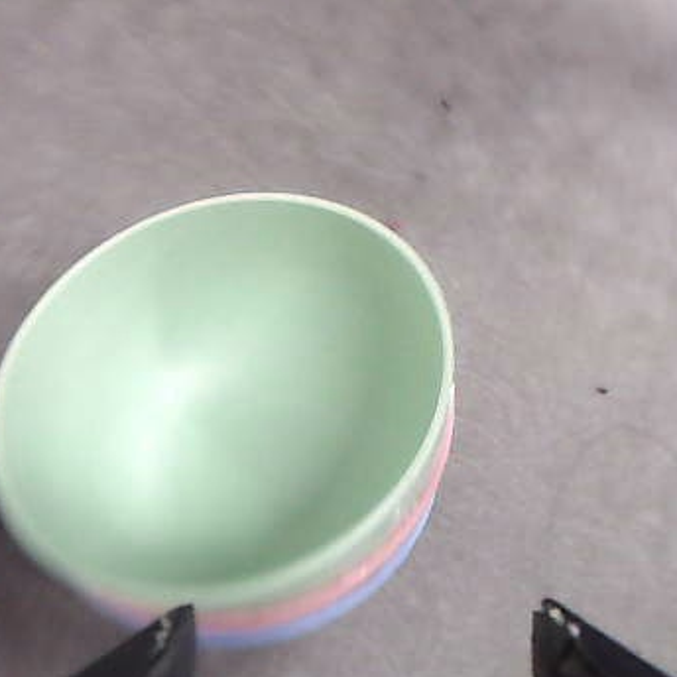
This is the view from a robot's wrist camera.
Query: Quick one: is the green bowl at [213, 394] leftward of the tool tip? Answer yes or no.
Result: yes
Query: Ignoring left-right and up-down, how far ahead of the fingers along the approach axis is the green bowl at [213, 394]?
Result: roughly 23.0 cm
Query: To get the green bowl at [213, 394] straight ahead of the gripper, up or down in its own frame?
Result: down
